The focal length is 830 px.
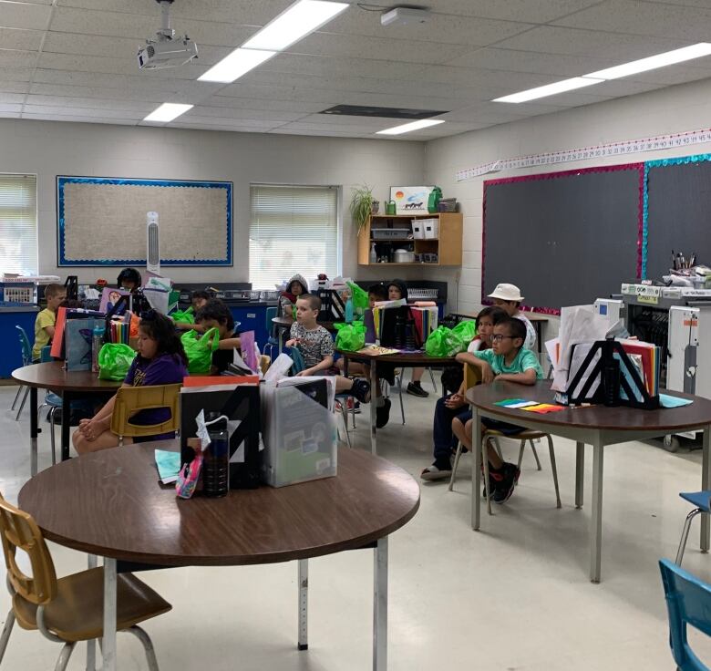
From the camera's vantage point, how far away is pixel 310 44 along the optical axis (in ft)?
17.7

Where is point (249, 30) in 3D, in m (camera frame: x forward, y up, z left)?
(5.09, 1.88, 0.65)

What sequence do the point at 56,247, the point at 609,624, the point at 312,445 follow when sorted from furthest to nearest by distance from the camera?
the point at 56,247 → the point at 609,624 → the point at 312,445

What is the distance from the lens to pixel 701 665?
1813mm

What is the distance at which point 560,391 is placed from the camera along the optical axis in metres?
4.04

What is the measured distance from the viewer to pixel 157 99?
7.60 metres

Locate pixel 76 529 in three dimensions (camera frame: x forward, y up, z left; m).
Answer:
(2.12, -0.50, 0.72)

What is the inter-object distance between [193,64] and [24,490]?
4413mm

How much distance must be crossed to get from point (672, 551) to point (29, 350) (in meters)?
5.31

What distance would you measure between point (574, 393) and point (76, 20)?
3548 mm

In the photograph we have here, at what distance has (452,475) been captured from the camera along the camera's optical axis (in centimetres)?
501

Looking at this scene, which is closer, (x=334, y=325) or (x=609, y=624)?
(x=609, y=624)

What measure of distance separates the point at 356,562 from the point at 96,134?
22.6 ft

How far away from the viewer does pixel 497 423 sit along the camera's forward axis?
455 centimetres

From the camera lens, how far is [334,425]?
258 centimetres

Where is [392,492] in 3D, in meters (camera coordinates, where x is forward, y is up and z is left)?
(2.44, -0.46, -0.11)

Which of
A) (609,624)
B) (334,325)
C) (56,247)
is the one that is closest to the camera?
(609,624)

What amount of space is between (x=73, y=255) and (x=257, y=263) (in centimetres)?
216

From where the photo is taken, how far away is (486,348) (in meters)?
5.14

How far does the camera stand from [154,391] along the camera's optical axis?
12.9 ft

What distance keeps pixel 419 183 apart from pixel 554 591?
775 centimetres

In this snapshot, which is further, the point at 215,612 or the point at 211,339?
the point at 211,339
